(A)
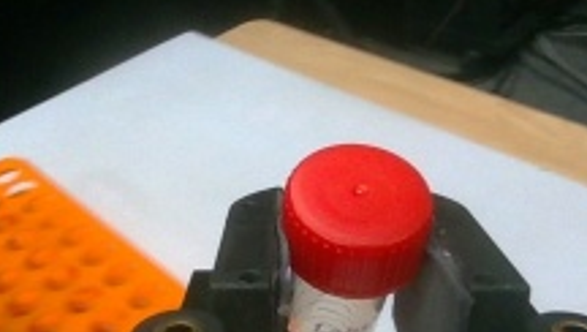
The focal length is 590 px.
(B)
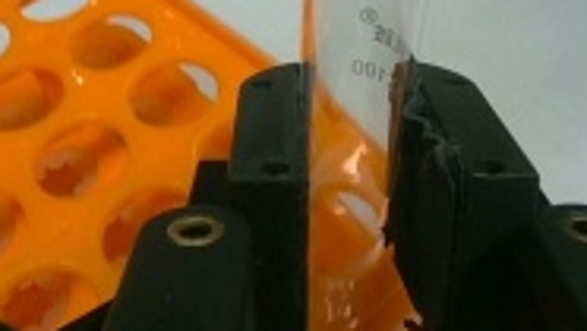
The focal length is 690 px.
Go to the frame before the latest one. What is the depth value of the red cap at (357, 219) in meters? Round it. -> approximately 0.07 meters
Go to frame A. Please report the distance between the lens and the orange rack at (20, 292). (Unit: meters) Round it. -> approximately 0.30 meters
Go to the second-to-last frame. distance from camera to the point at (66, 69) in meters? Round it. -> approximately 1.16 meters
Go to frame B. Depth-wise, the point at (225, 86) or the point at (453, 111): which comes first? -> the point at (453, 111)
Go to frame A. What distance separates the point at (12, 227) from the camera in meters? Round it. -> approximately 0.34 meters
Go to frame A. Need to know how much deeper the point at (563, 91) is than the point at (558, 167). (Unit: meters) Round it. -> approximately 1.24 meters
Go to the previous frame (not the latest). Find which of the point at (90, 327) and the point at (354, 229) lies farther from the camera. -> the point at (90, 327)
